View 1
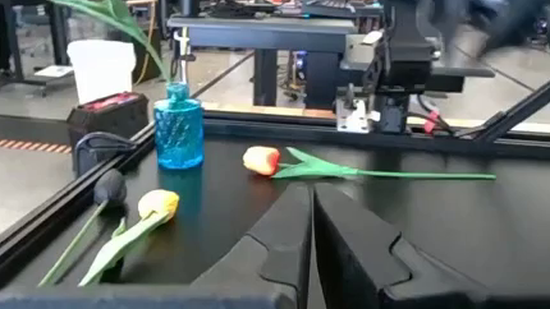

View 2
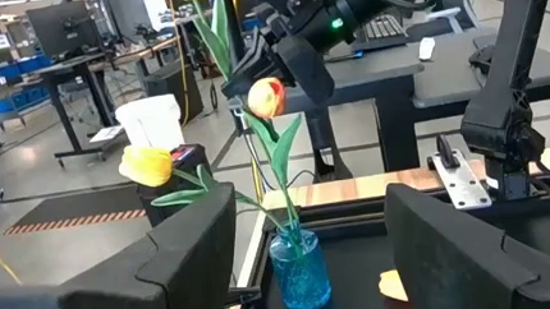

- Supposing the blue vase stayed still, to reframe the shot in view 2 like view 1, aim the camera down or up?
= down
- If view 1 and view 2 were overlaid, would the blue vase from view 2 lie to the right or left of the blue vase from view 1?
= right
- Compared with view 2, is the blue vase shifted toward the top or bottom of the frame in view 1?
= top
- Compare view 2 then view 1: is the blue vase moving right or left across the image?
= left
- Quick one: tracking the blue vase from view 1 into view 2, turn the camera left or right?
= right
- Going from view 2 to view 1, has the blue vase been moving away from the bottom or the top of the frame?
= the bottom
